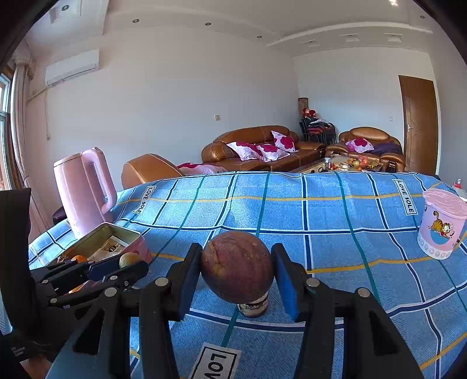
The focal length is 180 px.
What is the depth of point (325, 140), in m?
3.264
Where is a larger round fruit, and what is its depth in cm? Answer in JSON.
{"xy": [237, 267], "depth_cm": 9.2}
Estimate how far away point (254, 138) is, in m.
2.765
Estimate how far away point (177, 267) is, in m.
0.087
